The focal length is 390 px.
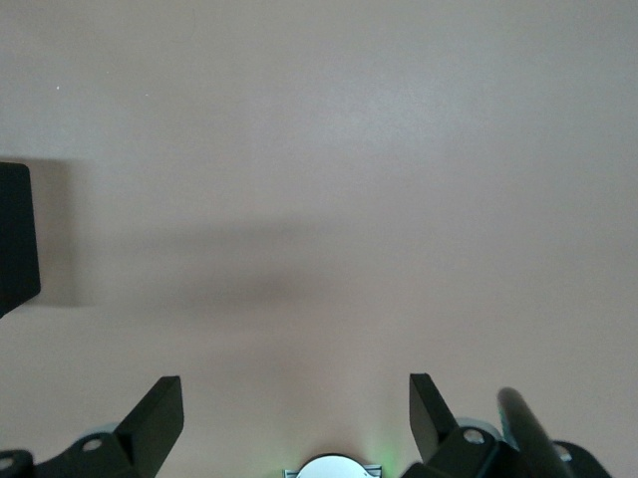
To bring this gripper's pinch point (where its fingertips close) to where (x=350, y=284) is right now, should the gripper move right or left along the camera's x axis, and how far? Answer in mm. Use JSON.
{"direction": "right", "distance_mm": 59}

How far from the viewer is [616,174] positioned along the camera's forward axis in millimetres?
607

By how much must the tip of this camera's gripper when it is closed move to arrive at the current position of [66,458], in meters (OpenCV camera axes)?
(-0.056, -0.003, -0.064)

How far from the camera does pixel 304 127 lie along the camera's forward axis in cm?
59.8

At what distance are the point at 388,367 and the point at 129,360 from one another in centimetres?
46.0

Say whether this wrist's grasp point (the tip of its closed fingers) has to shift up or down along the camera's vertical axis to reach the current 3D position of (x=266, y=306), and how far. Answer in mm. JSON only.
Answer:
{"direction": "down", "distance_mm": 52}

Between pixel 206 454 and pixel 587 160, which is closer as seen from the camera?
pixel 587 160

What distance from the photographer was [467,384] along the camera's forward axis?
68.3cm

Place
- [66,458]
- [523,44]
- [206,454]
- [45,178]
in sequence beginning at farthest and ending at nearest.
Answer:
[206,454] → [45,178] → [523,44] → [66,458]

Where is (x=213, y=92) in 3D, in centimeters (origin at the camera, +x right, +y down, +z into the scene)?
(-16.5, -22.8, 58.8)

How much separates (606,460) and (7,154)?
1170 mm

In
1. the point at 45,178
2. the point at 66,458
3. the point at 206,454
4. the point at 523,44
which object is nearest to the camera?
the point at 66,458

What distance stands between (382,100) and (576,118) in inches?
11.90

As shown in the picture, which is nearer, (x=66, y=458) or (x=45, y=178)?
(x=66, y=458)

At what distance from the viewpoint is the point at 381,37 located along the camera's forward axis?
1.871ft

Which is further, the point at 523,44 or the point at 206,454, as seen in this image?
the point at 206,454

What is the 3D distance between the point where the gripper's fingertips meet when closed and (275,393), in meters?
0.574

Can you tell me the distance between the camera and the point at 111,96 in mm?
590

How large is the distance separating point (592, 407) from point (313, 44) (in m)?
0.788

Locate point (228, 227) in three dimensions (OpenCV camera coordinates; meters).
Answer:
(-0.151, -0.021, 0.630)

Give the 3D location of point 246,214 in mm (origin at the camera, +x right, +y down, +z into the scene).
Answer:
(-121, -42, 626)

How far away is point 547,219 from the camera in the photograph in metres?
0.623

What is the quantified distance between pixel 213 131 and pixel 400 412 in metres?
0.582

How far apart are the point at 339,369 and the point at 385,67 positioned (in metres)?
0.505

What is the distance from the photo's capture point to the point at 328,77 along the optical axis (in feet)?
1.911

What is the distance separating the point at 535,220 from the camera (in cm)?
62.3

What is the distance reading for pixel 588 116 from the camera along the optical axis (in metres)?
0.589
